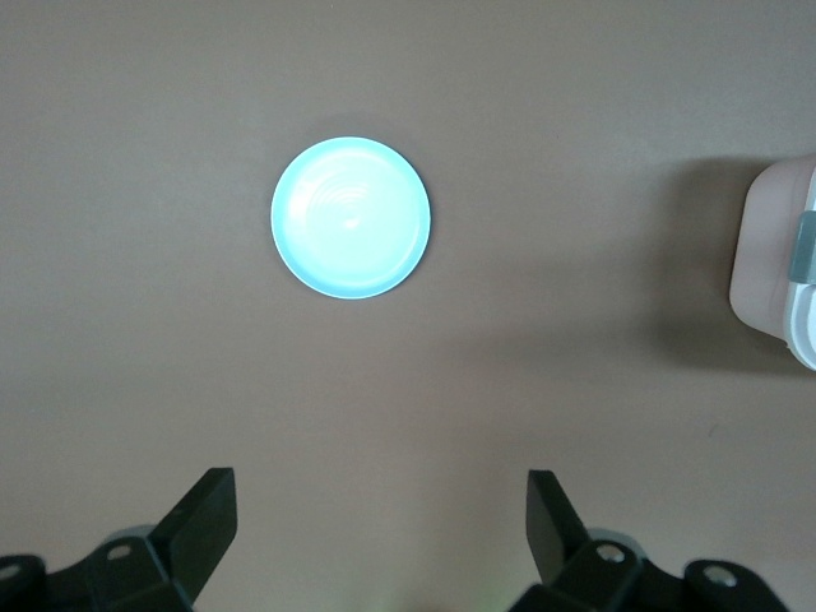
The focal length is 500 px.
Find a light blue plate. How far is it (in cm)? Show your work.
Location: (349, 200)
Opposite edges: (349, 137), (349, 298)
Size in pixels = 298 - 137 = 161 px
Real size ≈ 18.6 cm
Distance from the camera = focal length × real size / size in pixels = 500 × 18.6 / 161 = 57.8 cm
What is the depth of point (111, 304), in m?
0.615
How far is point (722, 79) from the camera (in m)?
0.558
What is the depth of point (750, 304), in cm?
54.6
